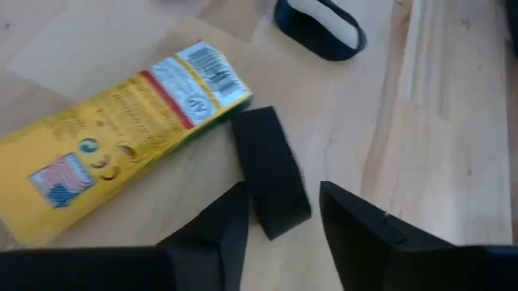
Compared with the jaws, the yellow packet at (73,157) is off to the left.
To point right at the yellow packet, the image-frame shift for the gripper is up.
